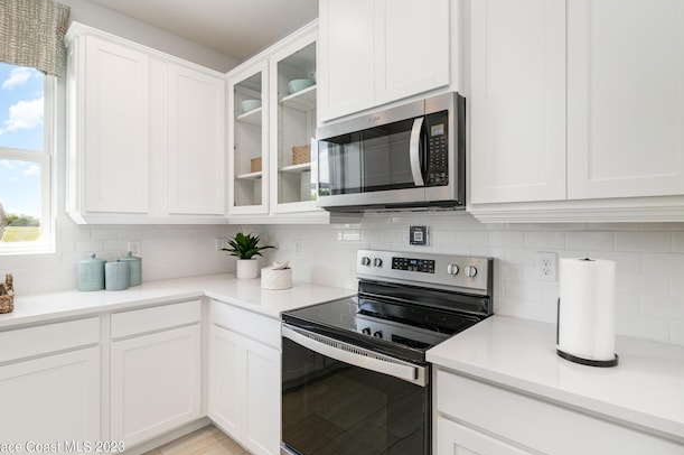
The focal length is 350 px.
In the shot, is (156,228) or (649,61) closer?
(649,61)

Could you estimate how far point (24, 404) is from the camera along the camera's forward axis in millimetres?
1554

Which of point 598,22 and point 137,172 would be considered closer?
point 598,22

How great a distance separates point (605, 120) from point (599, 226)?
17.9 inches

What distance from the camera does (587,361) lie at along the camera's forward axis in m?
1.00

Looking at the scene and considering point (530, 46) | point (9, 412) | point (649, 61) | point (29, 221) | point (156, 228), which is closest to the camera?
point (649, 61)

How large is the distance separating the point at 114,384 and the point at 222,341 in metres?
0.56

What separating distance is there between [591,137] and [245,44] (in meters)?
2.65

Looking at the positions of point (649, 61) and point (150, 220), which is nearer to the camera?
point (649, 61)

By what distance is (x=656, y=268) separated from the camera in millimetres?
1205

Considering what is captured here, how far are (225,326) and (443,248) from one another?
1.30 meters

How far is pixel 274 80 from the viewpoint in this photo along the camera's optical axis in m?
2.22

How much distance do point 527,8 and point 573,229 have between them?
2.69ft

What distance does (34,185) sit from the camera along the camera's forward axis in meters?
2.12

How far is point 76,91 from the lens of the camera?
6.42 ft

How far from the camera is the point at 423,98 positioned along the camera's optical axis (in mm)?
1404

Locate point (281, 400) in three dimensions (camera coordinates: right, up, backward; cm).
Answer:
(-28, -81, -161)

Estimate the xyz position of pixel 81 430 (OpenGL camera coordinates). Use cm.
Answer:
(-130, -101, -171)

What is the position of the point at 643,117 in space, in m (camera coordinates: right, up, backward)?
(0.84, 0.31, -0.98)

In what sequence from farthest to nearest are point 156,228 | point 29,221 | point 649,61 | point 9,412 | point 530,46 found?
point 156,228 → point 29,221 → point 9,412 → point 530,46 → point 649,61

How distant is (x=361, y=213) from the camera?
2029mm

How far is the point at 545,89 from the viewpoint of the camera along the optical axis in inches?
45.2

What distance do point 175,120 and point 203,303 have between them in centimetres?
123
